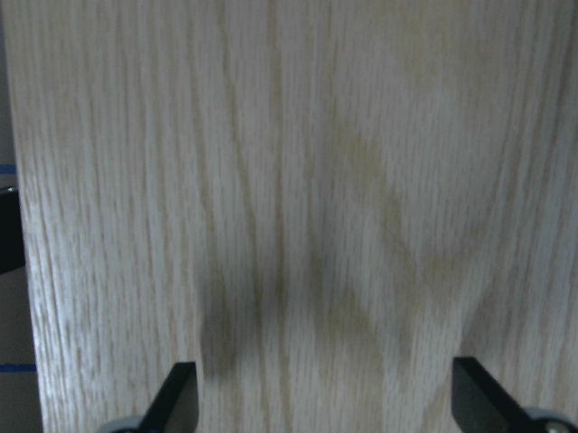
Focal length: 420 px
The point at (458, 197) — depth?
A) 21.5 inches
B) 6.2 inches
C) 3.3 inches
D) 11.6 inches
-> B
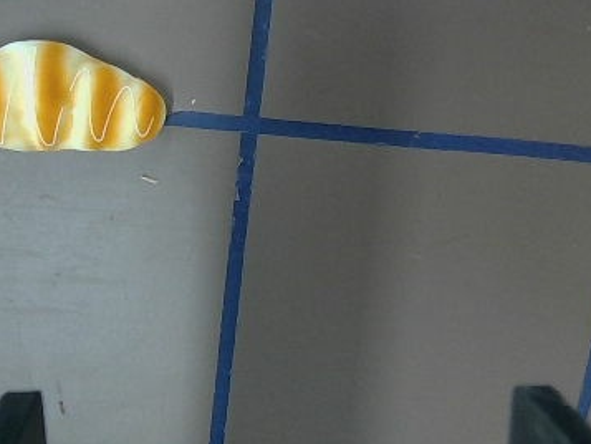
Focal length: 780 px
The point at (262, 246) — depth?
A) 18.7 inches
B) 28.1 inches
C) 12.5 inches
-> A
